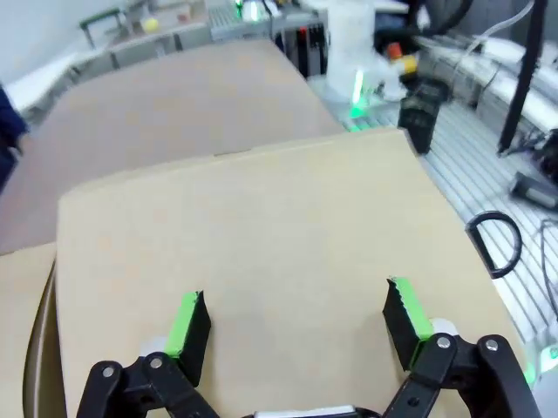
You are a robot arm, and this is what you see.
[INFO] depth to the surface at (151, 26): 52.9 inches
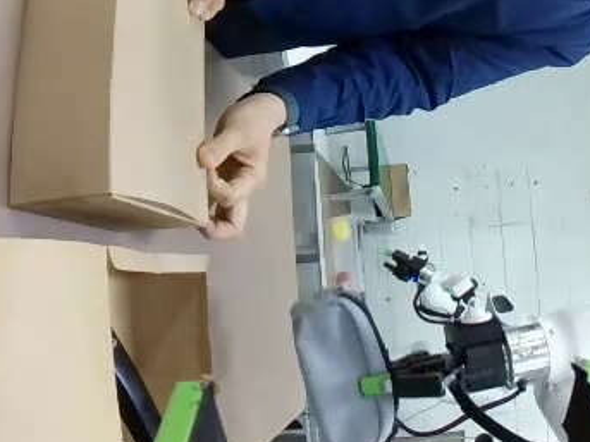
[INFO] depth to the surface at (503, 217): 135.8 inches
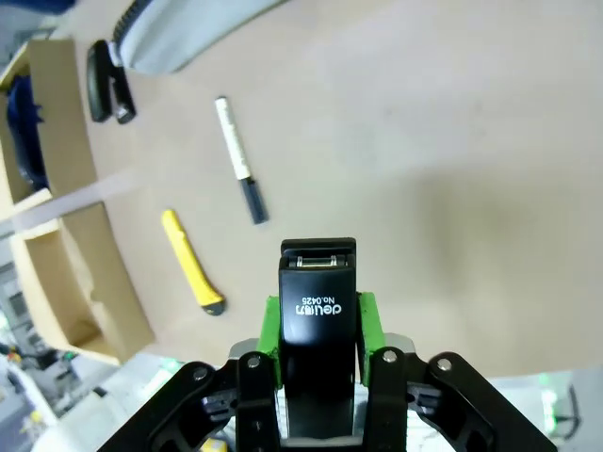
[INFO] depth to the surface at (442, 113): 10.3 inches
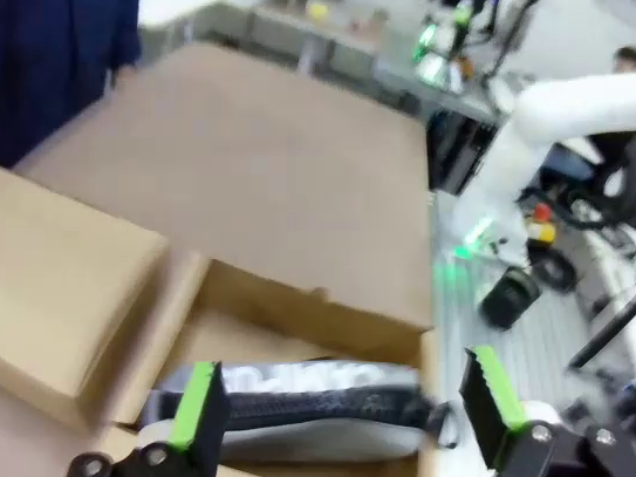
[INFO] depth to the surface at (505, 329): 29.4 inches
